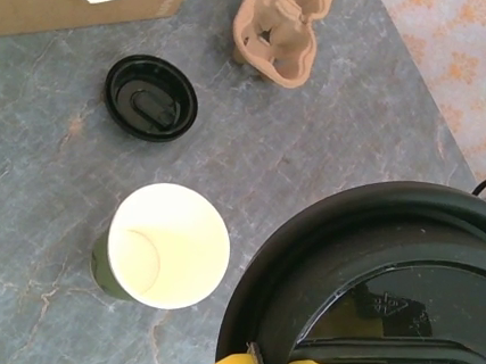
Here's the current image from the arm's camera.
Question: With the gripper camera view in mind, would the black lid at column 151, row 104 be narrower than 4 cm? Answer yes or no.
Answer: No

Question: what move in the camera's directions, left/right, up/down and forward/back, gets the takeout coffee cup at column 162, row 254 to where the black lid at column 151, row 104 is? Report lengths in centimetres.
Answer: Left by 2.2 cm / up by 14.4 cm / forward by 5.2 cm

